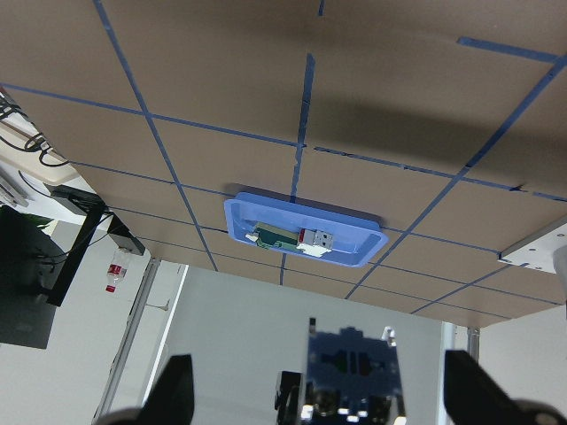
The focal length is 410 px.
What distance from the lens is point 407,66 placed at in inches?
17.12

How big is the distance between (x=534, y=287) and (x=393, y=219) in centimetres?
45.1

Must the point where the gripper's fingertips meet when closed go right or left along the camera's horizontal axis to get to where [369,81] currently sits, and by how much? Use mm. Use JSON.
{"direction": "right", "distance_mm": 84}

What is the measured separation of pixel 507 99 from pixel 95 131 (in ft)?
2.048

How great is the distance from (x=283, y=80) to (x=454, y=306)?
1.038m

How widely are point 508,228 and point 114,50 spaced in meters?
0.682

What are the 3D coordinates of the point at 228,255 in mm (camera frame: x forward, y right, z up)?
(1265, -176, -132)

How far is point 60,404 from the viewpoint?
7.490 feet

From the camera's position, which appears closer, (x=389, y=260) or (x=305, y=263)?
(x=389, y=260)

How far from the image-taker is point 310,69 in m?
0.468

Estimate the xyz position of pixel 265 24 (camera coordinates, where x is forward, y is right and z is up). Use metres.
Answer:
(0.422, -0.021, 0.193)

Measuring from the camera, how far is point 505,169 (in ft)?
1.853

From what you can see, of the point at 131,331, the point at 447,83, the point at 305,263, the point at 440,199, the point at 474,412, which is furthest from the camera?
the point at 131,331

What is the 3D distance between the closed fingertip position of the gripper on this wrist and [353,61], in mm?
364

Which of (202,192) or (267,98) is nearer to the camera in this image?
(267,98)

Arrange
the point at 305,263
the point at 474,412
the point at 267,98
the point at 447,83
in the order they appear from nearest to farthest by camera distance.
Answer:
the point at 474,412, the point at 447,83, the point at 267,98, the point at 305,263

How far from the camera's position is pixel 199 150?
694 millimetres

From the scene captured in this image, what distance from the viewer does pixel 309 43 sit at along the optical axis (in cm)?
43.3

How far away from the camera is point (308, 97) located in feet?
1.681

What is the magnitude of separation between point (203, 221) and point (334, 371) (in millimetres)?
923

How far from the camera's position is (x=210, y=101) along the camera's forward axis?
562mm

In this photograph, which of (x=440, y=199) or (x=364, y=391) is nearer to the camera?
(x=364, y=391)

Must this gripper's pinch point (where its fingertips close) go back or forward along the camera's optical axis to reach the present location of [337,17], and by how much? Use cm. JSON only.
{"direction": "forward", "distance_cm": 23.6}

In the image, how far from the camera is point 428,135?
1.752 feet

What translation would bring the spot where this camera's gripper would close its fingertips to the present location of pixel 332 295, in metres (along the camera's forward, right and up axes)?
(1.307, 0.156, -0.237)

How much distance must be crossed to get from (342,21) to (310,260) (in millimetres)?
811

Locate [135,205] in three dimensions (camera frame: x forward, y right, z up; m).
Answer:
(1.017, -0.368, 0.016)
